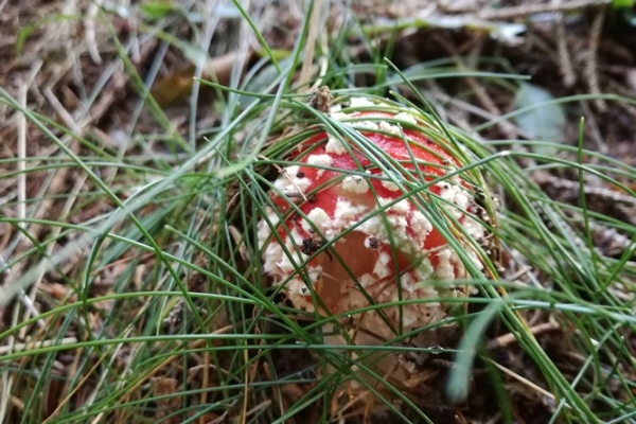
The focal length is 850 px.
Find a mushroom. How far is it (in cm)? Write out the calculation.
Location: (372, 225)
Opposite edges: (374, 102), (376, 369)
Size in the image = sqrt((376 - 374)^2 + (369 - 102)^2) = 267 px
Real size: about 6.0 cm
Depth = focal length * real size / size in the image = 850 * 6.0 / 267 = 19.1 cm
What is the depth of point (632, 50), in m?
0.32
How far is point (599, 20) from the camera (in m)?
0.32
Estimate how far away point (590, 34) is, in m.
0.32
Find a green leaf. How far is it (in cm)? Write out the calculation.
Location: (539, 113)
Opposite edges: (519, 86), (560, 140)
Size in the image = sqrt((560 - 519)^2 + (140 - 86)^2) = 68 px
Real size: about 2.3 cm
Depth = focal length * real size / size in the image = 850 * 2.3 / 68 = 28.7 cm
